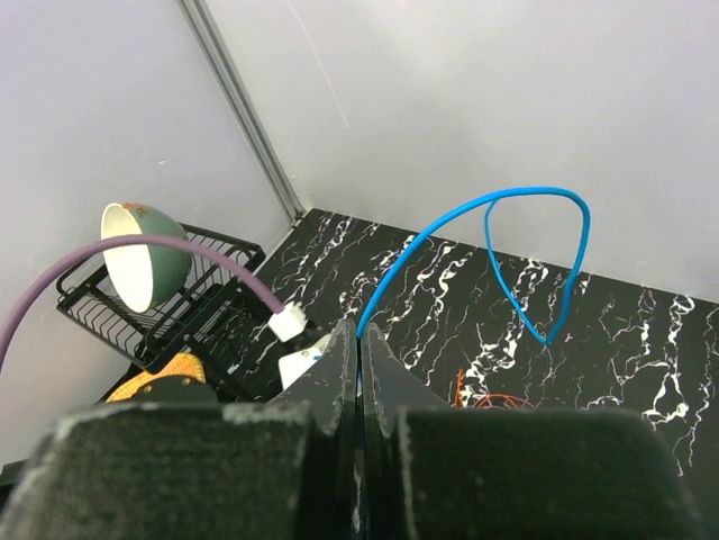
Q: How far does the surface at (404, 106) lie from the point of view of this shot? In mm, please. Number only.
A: 653
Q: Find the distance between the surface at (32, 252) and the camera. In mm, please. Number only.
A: 626
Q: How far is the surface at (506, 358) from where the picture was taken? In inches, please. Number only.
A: 25.8
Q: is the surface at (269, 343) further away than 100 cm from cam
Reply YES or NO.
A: NO
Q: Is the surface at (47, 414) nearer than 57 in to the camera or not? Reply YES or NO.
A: YES
